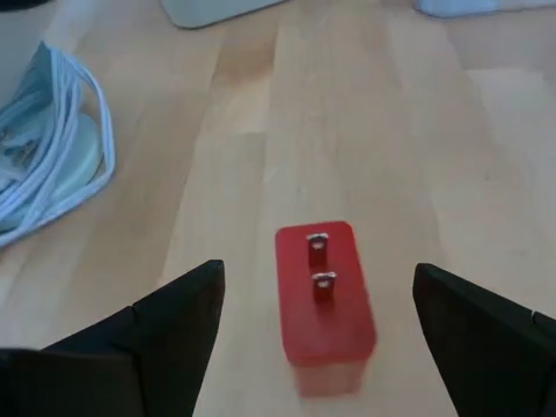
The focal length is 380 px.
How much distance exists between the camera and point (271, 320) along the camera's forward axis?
16.7 centimetres

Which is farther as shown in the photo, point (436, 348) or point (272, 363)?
point (272, 363)

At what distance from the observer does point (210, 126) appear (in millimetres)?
257

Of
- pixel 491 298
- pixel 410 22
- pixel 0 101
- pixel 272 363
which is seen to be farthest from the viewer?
pixel 410 22

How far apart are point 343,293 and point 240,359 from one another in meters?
0.069

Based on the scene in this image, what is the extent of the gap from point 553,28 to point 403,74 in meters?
0.132

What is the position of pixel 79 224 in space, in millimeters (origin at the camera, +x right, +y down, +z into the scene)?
(-114, 9, 215)

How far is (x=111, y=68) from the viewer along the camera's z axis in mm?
319

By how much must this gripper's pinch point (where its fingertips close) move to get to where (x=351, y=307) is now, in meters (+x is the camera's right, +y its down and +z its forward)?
(0.010, 0.009, 0.001)

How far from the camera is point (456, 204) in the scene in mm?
195

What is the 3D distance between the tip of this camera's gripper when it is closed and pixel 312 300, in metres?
0.008

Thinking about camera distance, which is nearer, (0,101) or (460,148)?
(0,101)

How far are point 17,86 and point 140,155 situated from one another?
0.075m

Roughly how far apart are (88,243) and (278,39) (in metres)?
0.224

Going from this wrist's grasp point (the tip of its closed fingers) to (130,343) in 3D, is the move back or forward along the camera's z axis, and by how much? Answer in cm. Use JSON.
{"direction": "back", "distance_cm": 4.9}

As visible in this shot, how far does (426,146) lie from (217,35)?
0.217 meters

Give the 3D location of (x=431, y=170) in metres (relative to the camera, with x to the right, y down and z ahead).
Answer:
(0.087, -0.021, 0.212)

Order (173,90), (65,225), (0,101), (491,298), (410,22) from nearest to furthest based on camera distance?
1. (491,298)
2. (0,101)
3. (65,225)
4. (173,90)
5. (410,22)

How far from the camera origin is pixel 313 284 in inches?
4.50

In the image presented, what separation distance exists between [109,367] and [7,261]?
19.6cm

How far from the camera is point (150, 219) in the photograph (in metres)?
0.211

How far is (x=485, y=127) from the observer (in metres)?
0.228

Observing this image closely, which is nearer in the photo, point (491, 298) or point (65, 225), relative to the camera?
point (491, 298)

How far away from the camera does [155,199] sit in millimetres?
220

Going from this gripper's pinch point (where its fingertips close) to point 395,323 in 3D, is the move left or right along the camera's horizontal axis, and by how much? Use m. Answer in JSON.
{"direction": "right", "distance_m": 0.039}

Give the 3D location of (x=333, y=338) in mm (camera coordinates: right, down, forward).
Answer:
(15, 37, 105)

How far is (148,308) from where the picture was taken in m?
0.074
